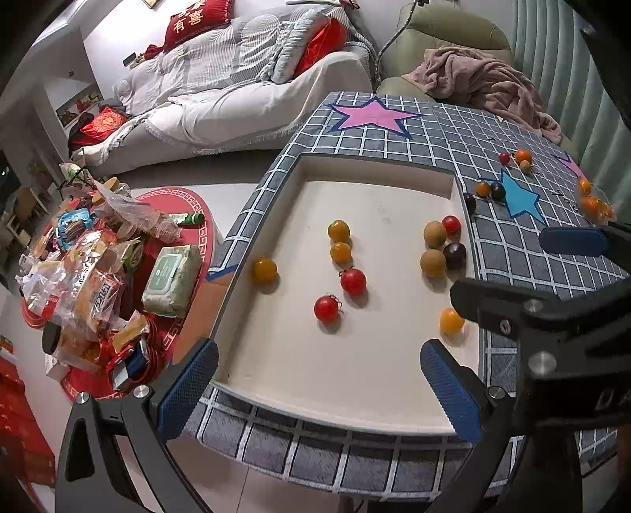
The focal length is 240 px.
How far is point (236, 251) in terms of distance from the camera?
9.87 inches

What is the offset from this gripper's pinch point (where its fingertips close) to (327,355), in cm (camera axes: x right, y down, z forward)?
(0.8, 3.5, 5.8)

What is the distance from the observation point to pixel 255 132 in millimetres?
1011

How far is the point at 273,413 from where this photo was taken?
167 millimetres

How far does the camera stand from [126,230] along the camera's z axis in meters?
0.508

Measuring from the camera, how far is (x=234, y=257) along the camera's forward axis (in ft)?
0.809

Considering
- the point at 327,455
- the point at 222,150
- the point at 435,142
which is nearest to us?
the point at 327,455

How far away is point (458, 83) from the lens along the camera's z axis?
0.620 meters

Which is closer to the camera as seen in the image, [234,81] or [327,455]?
[327,455]

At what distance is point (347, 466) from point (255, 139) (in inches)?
49.06

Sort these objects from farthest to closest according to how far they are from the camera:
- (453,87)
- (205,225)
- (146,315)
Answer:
(453,87)
(205,225)
(146,315)

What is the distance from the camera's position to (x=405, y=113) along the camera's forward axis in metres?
0.438

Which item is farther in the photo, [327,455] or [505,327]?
[327,455]

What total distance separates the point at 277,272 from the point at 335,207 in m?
0.105

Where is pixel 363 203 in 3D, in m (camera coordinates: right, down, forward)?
(0.054, -0.079, 0.278)

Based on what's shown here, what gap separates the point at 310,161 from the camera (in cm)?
30.4

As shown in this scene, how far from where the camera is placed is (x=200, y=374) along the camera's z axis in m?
0.085

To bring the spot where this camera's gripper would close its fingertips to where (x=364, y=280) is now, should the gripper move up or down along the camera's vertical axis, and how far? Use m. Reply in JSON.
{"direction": "up", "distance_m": 0.026}

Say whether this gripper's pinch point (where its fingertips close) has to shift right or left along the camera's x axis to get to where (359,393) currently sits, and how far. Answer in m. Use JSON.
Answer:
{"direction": "right", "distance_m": 0.032}

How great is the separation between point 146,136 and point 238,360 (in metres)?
1.677

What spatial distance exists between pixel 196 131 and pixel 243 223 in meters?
1.186

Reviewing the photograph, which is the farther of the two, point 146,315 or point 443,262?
point 146,315

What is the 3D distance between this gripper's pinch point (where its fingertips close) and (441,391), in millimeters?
72

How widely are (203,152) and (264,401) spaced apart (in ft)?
4.539

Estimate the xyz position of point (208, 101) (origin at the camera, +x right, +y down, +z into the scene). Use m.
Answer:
(-0.588, -0.900, 0.974)

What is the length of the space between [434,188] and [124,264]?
0.581m

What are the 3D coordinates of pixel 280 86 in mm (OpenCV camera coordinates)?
(-168, -825, 860)
